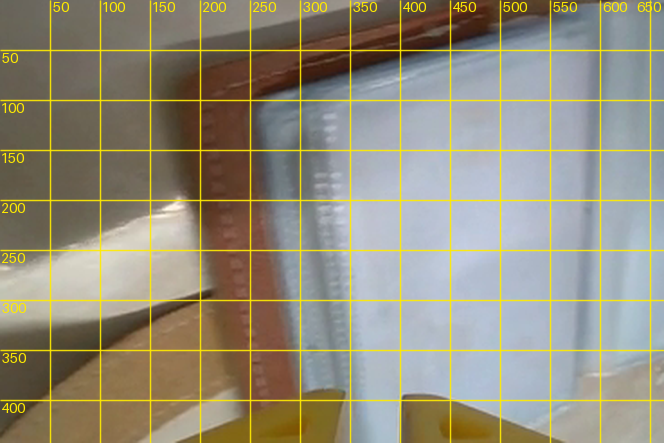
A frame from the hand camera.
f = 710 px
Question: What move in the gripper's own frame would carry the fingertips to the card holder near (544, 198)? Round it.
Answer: Right 3 cm, then up 0 cm, then forward 6 cm.

